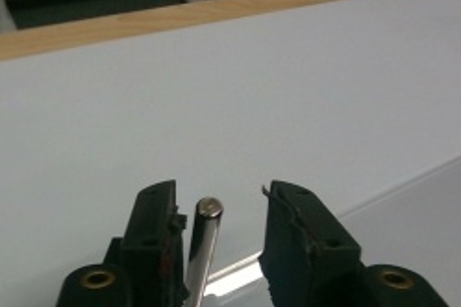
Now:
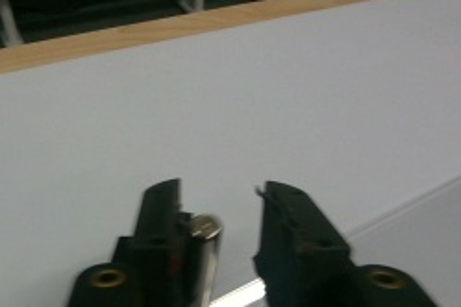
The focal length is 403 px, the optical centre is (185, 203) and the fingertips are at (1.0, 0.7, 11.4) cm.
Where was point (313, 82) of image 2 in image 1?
[306, 76]
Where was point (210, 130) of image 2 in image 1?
[206, 122]
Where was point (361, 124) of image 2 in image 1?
[351, 118]
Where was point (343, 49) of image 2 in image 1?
[335, 44]
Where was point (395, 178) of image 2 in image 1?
[380, 168]
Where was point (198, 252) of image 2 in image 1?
[202, 229]
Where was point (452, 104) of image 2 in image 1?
[438, 100]
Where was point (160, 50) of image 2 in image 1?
[159, 41]
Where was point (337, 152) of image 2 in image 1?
[328, 143]
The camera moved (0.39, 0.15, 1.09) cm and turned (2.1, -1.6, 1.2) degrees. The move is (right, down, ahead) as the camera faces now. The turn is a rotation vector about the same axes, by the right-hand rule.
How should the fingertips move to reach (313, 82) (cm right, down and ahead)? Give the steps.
In image 1: (306, 76)
Lens distortion: small
Without the rotation = (306, 76) rotated by (-2.1, 1.6, -1.2) degrees = (314, 88)
Parallax in y = 88 - 82 = 6 px, too small to triangulate
Estimated depth ~ 24.1 cm
Right of the camera = (x - centre x) * depth / focal length = (313 - 185) * 24.1 / 403 = 7.7 cm
Down from the camera = (y - centre y) * depth / focal length = (82 - 203) * 24.1 / 403 = -7.2 cm
Offset = (right, down, depth) - fingertips = (7.7, -7.2, 24.1) - (1.0, 0.7, 11.4) = (6.7, -7.9, 12.7) cm
If I closed now, would that point be between the fingertips? no
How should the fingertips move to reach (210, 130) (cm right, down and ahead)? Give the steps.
In image 1: (206, 122)
Lens distortion: small
Without the rotation = (206, 122) rotated by (-2.1, 1.6, -1.2) degrees = (216, 137)
Parallax in y = 137 - 130 = 7 px, too small to triangulate
Estimated depth ~ 20.5 cm
Right of the camera = (x - centre x) * depth / focal length = (210 - 185) * 20.5 / 403 = 1.3 cm
Down from the camera = (y - centre y) * depth / focal length = (130 - 203) * 20.5 / 403 = -3.7 cm
Offset = (right, down, depth) - fingertips = (1.3, -3.7, 20.5) - (1.0, 0.7, 11.4) = (0.3, -4.4, 9.1) cm
If I closed now, would that point be between the fingertips? no
